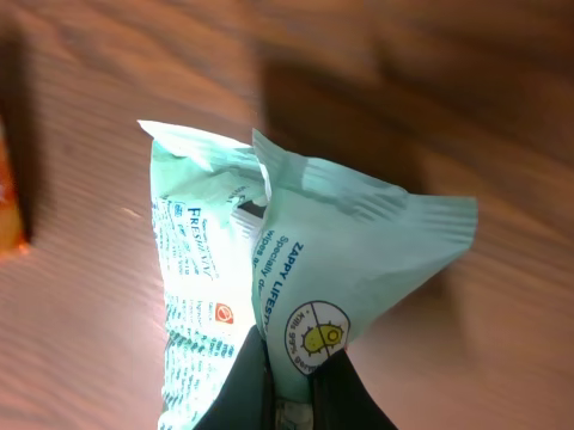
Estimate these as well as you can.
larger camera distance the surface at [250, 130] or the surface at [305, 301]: surface at [250, 130]
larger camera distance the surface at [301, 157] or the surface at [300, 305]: surface at [301, 157]
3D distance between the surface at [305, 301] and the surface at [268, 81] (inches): 3.8
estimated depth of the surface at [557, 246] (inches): 5.5
